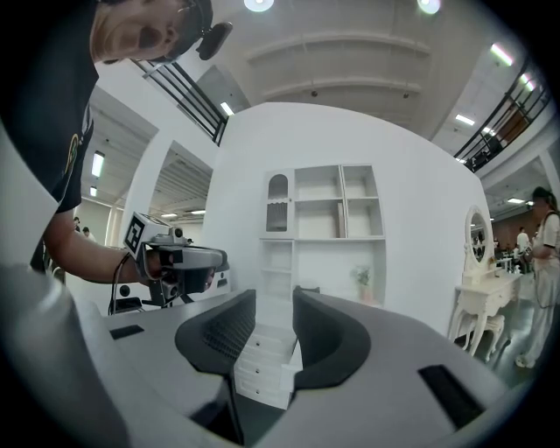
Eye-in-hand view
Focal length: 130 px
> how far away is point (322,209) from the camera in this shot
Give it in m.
1.233 metres.
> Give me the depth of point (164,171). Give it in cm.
190.5 centimetres.
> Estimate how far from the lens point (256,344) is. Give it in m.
0.597 metres.
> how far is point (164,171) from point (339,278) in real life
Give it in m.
3.148 metres.
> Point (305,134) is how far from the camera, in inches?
58.1 inches.
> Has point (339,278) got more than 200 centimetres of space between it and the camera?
No.
